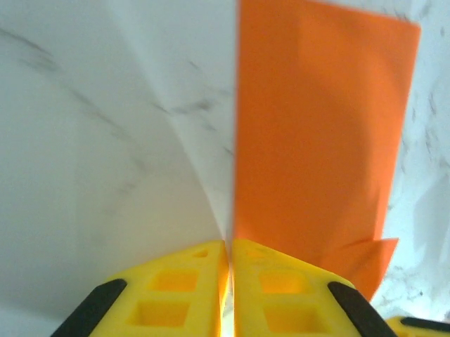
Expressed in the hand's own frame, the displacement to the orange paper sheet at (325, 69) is 1 in to the right, 2 in up and 1 in forward.
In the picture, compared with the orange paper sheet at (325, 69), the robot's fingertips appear lower.
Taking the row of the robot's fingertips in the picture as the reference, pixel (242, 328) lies below it.
